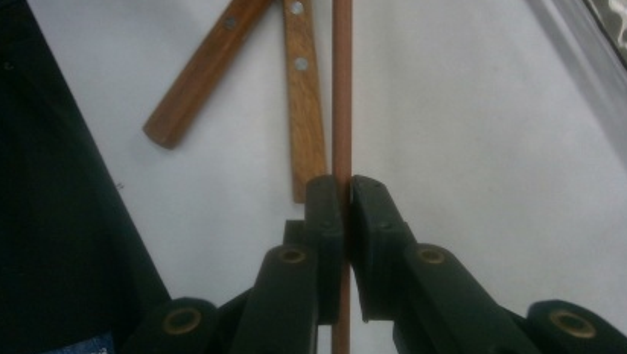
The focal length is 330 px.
How far apart, point to point, are the thin chopstick @ column 341, row 88 and the spot at pixel column 347, row 125? Use mm. Roughly is fine. Say it as you would aloud.
ten millimetres
What's the camera depth reading for the thin chopstick @ column 341, row 88? Use mm. Roughly is fine. Say it as you would aloud.
ninety-two millimetres
Compute the norm of the vector from the spot at pixel column 583, row 254 to the spot at pixel column 260, row 137. Use mm. Roughly is fine. Say it as you would aloud.
one hundred sixty-three millimetres
What's the z-distance of the spot at pixel column 347, row 125 from the camera? Use mm. Roughly is fine. Say it as you would aloud.
ninety-two millimetres
I want to know how far the spot at pixel column 534, row 169 is from the camera. Use mm. Roughly is fine. Say it as you would aloud.
one hundred fifty-nine millimetres
